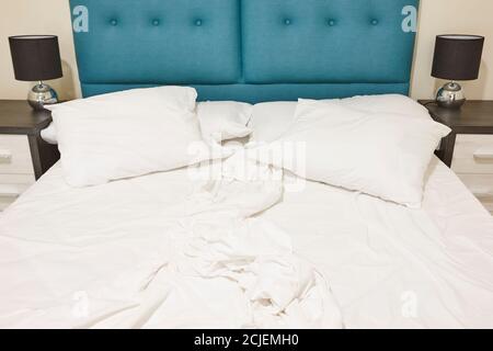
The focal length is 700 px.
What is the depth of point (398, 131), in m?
2.58
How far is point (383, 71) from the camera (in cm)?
305.3
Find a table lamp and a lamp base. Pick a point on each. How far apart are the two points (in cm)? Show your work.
Table lamp: at (36, 66), depth ≈ 295.2 cm
Lamp base: at (450, 95), depth ≈ 301.9 cm
Gap in the image plane ≈ 176.4 cm
Depth gap = 301.9 - 295.2 = 6.7 cm
Straight-line distance = √(gap in the image plane² + depth gap²) = √(176.4² + 6.7²) = 176.5 cm
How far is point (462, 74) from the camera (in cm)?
292.9
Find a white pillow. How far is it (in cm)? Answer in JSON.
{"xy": [357, 150], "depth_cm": 254.9}
